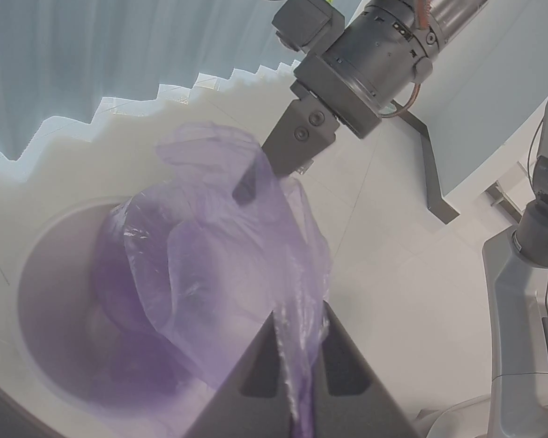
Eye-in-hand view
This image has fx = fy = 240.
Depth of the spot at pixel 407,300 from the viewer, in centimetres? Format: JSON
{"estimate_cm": 68.1}
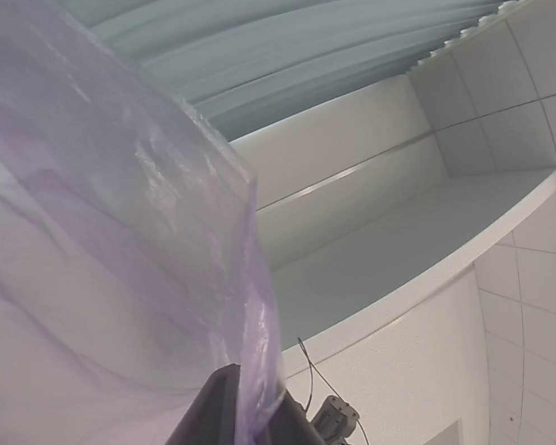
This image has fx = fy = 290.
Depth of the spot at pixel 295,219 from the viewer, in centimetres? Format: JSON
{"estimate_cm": 234.5}
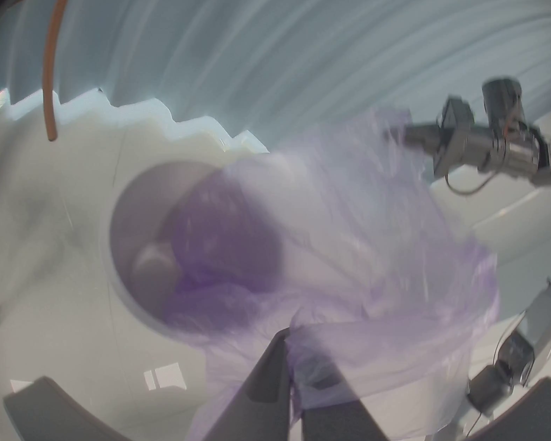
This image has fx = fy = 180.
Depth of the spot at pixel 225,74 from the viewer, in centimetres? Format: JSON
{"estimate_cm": 48.0}
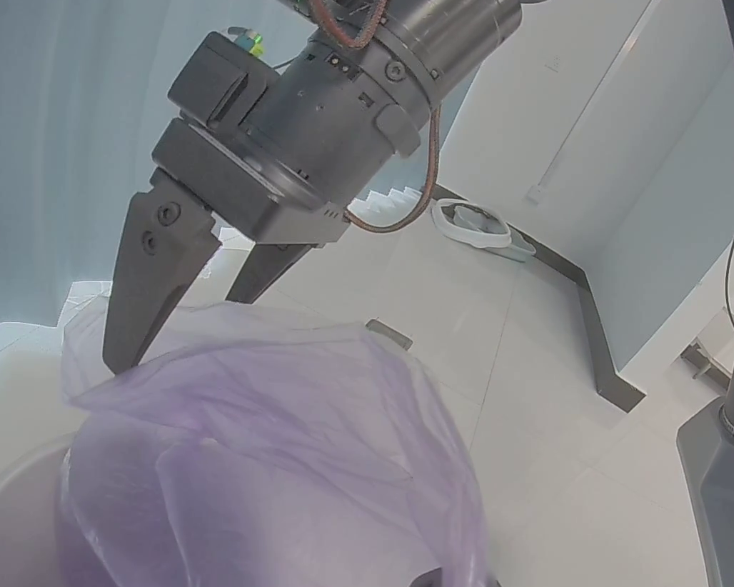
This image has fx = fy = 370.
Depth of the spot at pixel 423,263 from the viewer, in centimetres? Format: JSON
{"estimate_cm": 132.4}
